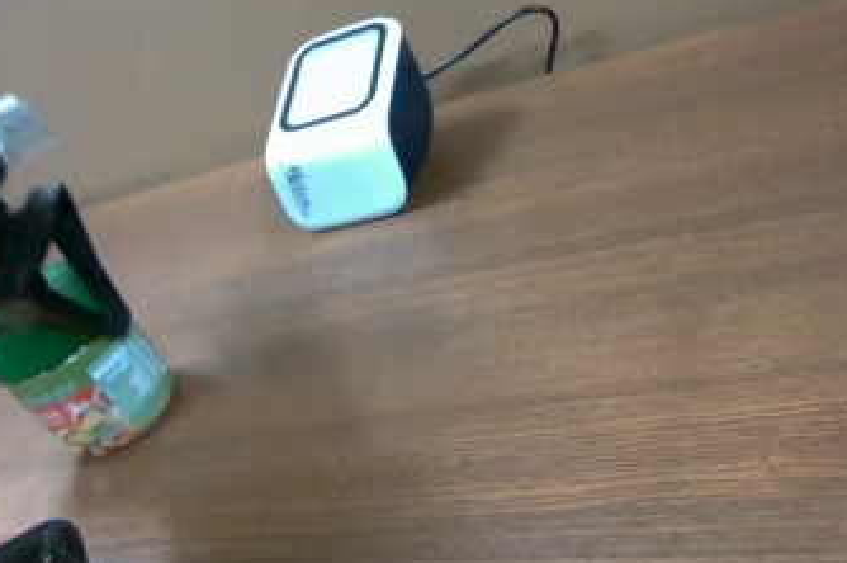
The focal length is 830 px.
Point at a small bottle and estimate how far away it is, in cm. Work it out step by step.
Pixel: (84, 379)
Endpoints: (32, 320), (147, 431)
Size in the image = sqrt((147 - 32)^2 + (431 - 320)^2) = 160 px
Physical size ≈ 8.0 cm
Distance = focal length * physical size / size in the image = 830 * 8.0 / 160 = 41.5 cm
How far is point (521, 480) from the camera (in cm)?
30.7
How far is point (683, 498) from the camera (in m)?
0.274
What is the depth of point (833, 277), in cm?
32.9
